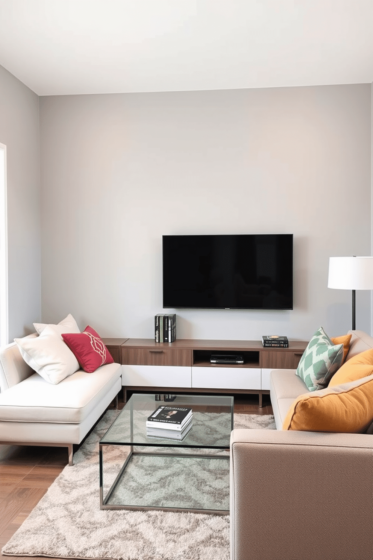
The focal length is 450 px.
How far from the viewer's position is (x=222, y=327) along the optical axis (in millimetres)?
4387

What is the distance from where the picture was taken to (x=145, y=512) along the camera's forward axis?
2.32 meters

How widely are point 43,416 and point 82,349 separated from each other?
2.79 ft

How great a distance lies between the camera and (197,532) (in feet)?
7.05

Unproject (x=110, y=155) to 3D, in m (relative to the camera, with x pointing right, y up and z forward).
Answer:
(-0.75, 1.23, 4.42)

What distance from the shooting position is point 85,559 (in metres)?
1.97

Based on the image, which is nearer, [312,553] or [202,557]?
[312,553]

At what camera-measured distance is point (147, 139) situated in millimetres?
4387

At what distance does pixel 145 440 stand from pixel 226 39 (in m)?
2.78

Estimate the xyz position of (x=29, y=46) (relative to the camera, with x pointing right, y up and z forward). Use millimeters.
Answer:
(-1174, 1740, 3350)

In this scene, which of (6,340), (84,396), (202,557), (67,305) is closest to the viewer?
(202,557)

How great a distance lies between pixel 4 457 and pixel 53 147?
292cm

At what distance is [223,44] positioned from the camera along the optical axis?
3.32 metres

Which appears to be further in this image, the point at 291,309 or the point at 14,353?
the point at 291,309

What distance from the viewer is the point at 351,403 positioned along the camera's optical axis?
5.63ft

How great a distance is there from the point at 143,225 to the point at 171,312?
2.96 feet

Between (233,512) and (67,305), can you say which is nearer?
(233,512)

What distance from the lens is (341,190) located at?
4.21m

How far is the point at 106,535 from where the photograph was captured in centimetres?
212

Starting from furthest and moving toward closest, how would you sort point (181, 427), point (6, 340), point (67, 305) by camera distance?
point (67, 305) > point (6, 340) > point (181, 427)

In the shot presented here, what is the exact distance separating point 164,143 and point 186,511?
326 centimetres

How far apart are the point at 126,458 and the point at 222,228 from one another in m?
2.31

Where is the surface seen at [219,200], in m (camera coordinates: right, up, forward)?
(0.31, 0.77, 4.34)
